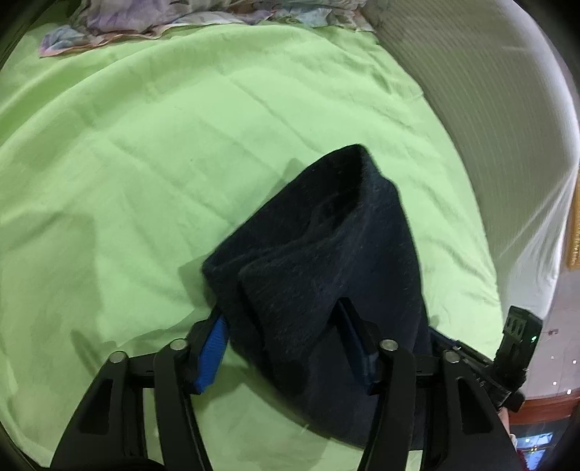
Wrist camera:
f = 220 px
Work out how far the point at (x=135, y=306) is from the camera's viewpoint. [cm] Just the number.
10.5
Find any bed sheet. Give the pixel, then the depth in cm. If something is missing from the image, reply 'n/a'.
(x=163, y=145), 12.1 cm
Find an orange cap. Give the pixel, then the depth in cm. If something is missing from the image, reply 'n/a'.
n/a
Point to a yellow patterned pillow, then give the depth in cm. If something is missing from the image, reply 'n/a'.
n/a
